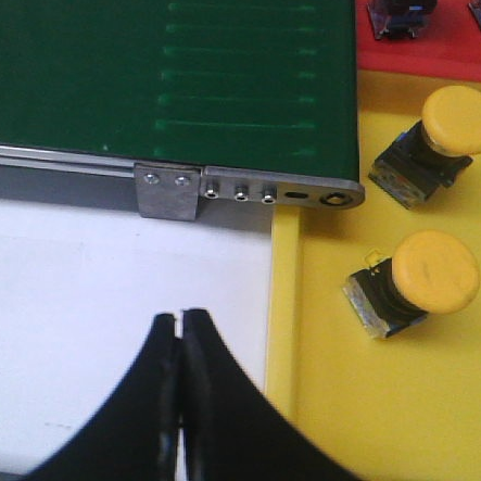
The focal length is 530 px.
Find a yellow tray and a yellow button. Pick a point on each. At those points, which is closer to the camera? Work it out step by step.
Yellow tray: pixel (428, 404), depth ≈ 28.8 cm
Yellow button: pixel (435, 271), depth ≈ 23.7 cm
Depths: 23.7 < 28.8
Closer to the camera: yellow button
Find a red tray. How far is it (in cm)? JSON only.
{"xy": [452, 49], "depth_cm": 37.4}
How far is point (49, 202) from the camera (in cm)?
32.6
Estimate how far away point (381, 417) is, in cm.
28.5
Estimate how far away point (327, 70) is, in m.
0.282
